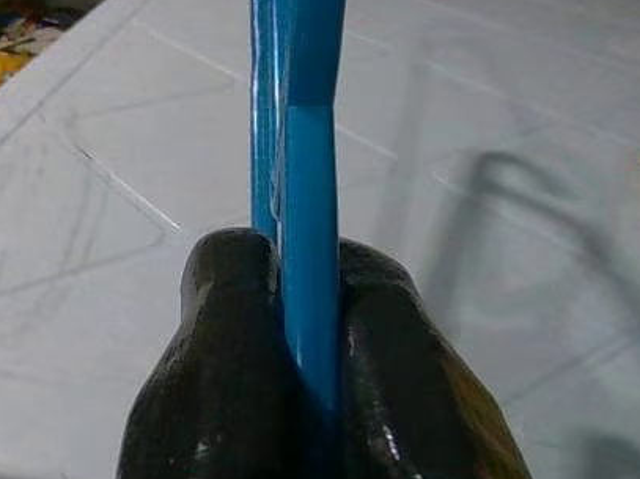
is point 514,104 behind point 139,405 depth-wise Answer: Yes
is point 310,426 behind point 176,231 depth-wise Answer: No
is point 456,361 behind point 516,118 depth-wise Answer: No
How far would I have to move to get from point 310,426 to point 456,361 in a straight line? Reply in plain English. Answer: Point 310,426 and point 456,361 sit about 1.7 cm from each other.
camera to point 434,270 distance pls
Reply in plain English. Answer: The depth at point 434,270 is 22.4 cm.
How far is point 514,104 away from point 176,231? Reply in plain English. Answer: The direct distance between point 514,104 and point 176,231 works out to 21.5 cm.
